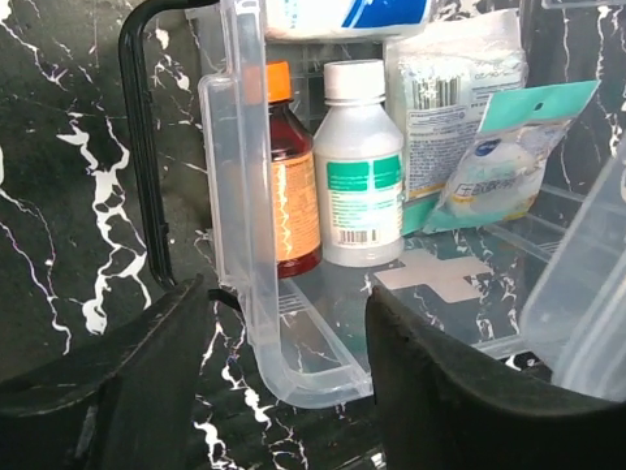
<question>Depth of the surface at (264, 206) from the viewer?
A) 3.4 centimetres
B) 7.0 centimetres
C) 14.4 centimetres
D) 1.6 centimetres</question>
<answer>C) 14.4 centimetres</answer>
<question>The surface at (70, 465) or the surface at (240, 264), farther from camera?
A) the surface at (70, 465)
B) the surface at (240, 264)</question>
<answer>B) the surface at (240, 264)</answer>
<question>Which is more close to camera, the surface at (523, 194) or the surface at (199, 124)?
A) the surface at (523, 194)
B) the surface at (199, 124)</question>
<answer>B) the surface at (199, 124)</answer>
<question>Can you tell how far the surface at (46, 336) is from the camera?
A) 37.8 centimetres
B) 26.0 centimetres</question>
<answer>B) 26.0 centimetres</answer>
<question>Estimate the distance from the camera to the surface at (424, 235).
A) 17.4 centimetres
B) 10.1 centimetres
C) 30.2 centimetres</question>
<answer>C) 30.2 centimetres</answer>
<question>How far apart are the surface at (46, 336) and the surface at (70, 465) in real space, point to point?
A) 14.8 centimetres
B) 22.8 centimetres</question>
<answer>B) 22.8 centimetres</answer>
